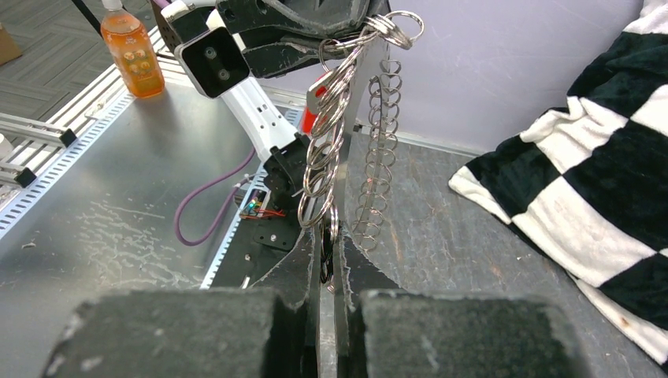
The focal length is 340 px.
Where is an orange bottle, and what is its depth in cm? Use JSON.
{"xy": [124, 31], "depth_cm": 65.6}
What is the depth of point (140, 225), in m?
0.574
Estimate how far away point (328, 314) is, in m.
0.090
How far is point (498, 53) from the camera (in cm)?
64.8
